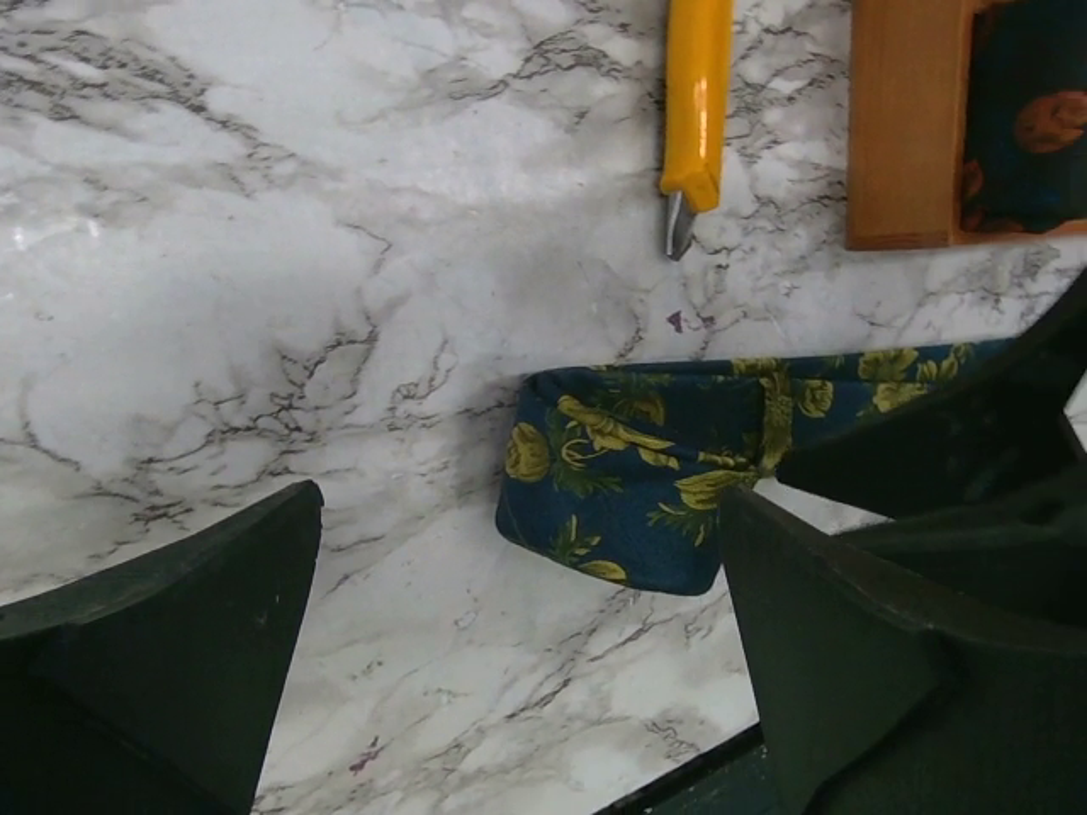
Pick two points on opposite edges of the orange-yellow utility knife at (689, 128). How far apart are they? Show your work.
Real span: about 2.1 cm
Endpoints: (666, 128), (724, 130)
Span in the image = sqrt((724 - 666)^2 + (130 - 128)^2) = 58 px
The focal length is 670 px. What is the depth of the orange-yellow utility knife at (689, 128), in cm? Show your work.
Depth = focal length * real span / span in the image = 670 * 2.1 / 58 = 24.3 cm
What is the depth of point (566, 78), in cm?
22.7
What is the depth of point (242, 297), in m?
0.191
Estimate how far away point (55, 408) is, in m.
0.174
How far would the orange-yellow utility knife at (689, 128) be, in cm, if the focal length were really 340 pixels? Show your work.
Depth = focal length * real span / span in the image = 340 * 2.1 / 58 = 12.3 cm
